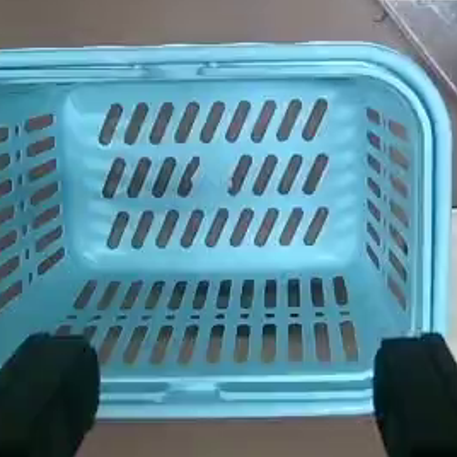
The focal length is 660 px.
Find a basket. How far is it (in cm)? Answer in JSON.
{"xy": [224, 214], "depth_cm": 58.2}
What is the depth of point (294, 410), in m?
0.419
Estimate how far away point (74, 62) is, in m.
0.383
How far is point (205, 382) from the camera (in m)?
0.427
